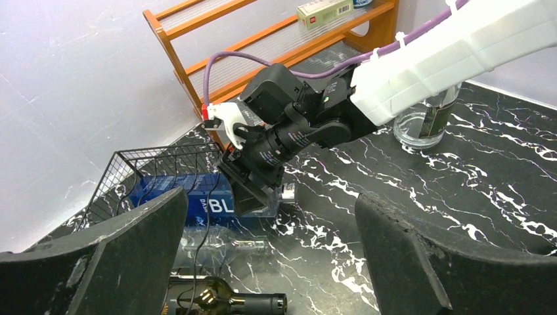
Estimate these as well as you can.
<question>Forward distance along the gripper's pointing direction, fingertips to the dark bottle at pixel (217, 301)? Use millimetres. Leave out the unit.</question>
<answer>16</answer>
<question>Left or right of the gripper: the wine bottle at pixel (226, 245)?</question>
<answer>left</answer>
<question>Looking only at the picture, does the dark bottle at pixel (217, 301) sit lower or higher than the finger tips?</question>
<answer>lower</answer>
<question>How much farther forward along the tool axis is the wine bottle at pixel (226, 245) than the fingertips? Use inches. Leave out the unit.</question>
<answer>4.9</answer>
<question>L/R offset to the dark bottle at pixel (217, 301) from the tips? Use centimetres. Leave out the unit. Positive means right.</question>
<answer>-7.3</answer>
